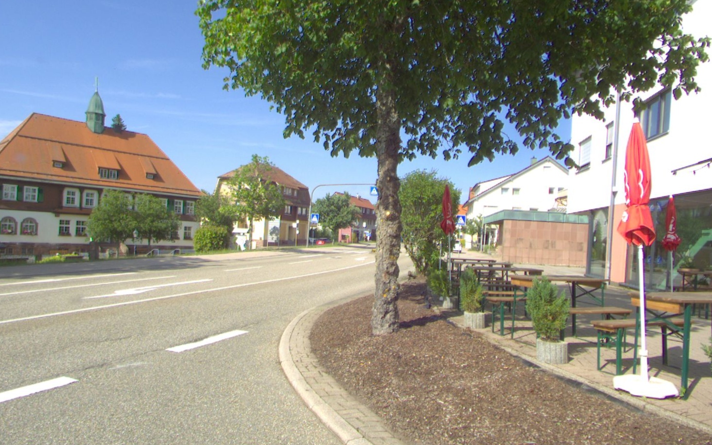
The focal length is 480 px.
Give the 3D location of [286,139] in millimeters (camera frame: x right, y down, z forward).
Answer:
(-1215, -1408, 8300)

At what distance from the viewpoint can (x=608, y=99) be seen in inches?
269

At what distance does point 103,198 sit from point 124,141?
1074cm

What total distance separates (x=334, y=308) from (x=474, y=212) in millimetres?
60522

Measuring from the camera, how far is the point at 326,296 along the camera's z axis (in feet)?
39.9

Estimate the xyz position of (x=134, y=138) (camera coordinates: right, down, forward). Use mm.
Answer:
(-32534, -11858, 67447)

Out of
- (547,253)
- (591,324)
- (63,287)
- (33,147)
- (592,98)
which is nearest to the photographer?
(592,98)

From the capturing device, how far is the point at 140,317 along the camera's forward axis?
818cm

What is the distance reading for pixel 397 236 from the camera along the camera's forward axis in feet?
21.4

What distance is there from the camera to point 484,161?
294 inches

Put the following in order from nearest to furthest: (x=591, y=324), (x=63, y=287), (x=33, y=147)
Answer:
(x=591, y=324) → (x=63, y=287) → (x=33, y=147)

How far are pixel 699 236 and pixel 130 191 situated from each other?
64.4 m

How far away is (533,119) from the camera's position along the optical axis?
767 centimetres

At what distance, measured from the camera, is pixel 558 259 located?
107ft

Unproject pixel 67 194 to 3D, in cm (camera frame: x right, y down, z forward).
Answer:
(-3546, -332, 5571)

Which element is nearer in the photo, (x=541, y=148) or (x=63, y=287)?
(x=541, y=148)

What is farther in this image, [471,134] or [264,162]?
[264,162]

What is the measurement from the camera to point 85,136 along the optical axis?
61.5m

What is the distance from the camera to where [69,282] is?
1259 cm

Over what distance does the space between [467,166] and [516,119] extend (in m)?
1.05

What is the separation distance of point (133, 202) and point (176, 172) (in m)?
16.2

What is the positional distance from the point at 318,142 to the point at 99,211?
161ft

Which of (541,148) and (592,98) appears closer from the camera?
(592,98)
